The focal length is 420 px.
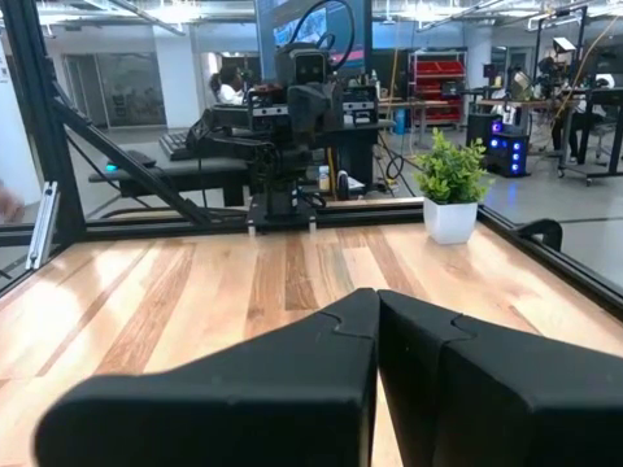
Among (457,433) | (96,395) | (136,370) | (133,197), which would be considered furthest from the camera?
(133,197)

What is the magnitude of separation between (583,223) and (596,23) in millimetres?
2698

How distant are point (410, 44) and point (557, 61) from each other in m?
1.541

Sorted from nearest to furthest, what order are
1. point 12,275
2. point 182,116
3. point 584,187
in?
point 12,275 → point 584,187 → point 182,116

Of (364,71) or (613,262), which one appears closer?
(364,71)

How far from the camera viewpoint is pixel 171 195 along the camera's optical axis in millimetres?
736

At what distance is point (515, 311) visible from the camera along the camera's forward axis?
1.508 feet

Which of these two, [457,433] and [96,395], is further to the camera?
[457,433]

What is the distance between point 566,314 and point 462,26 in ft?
16.596

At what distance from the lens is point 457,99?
15.526 ft

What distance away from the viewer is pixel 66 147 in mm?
704

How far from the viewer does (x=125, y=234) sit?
0.755 m

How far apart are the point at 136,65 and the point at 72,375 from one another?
467.9 centimetres

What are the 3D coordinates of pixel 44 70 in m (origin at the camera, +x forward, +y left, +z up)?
(0.659, 0.402, 0.246)

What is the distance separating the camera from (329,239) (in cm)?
70.8

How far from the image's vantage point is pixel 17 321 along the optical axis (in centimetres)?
49.9

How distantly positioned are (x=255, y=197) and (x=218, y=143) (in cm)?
14.1

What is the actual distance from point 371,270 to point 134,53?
463.0 centimetres

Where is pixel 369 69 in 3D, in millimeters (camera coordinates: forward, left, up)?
(940, -131, 368)

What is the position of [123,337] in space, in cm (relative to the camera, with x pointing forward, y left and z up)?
(45.4, 19.6, -11.0)

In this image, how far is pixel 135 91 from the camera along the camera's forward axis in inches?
175.59

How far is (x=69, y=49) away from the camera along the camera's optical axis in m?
4.302
